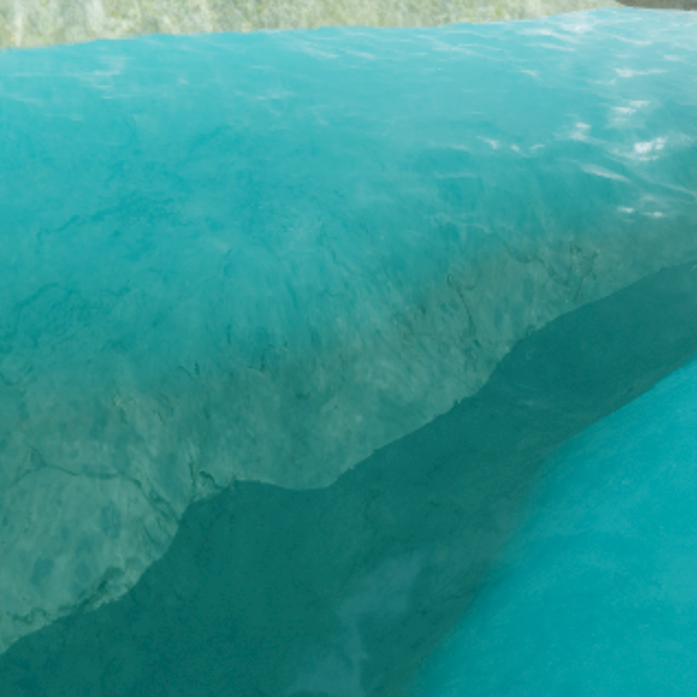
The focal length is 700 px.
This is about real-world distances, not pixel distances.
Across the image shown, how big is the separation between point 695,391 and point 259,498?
8.29 metres

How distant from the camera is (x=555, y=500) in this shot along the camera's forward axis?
32.4 ft

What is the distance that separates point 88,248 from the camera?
44.1 ft

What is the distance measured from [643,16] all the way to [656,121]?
408cm

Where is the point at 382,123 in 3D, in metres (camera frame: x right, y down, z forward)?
(0.87, -5.46, 16.51)

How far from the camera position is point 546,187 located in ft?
58.1

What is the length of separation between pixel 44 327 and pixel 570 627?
10.2m

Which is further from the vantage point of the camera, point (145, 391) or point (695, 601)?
point (145, 391)

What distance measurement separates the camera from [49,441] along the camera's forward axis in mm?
12745

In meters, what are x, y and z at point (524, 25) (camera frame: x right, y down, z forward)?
(5.13, -9.36, 19.09)

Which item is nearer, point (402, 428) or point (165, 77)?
point (402, 428)

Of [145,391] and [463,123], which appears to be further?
[463,123]

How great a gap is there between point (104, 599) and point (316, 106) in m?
11.1

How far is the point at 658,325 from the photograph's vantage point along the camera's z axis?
55.4 feet

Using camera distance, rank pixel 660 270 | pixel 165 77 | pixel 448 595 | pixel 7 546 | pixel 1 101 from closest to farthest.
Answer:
pixel 448 595 < pixel 7 546 < pixel 1 101 < pixel 165 77 < pixel 660 270

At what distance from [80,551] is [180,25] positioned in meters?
11.3

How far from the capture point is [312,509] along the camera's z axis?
14006 millimetres

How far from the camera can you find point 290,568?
1385 cm

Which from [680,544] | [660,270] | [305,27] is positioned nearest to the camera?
[680,544]

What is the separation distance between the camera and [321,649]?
42.2 ft

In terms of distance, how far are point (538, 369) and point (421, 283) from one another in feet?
12.9

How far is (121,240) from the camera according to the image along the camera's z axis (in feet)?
44.5

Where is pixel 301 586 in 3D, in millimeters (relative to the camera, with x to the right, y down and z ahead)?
(-791, 4356, 13662)
